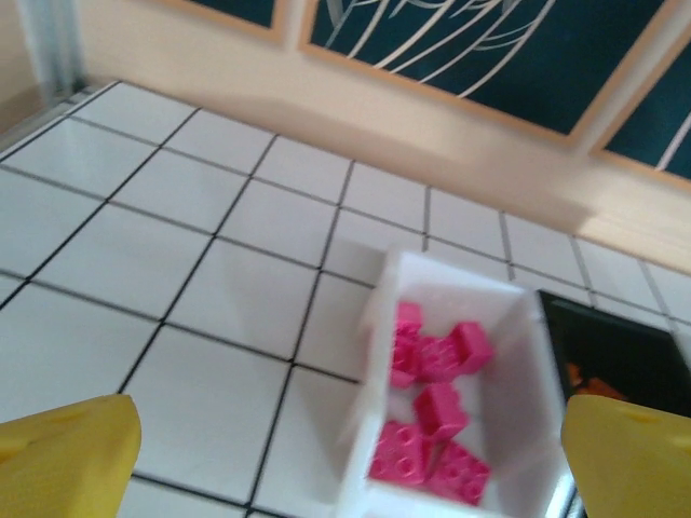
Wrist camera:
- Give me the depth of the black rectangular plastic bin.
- 34 centimeters
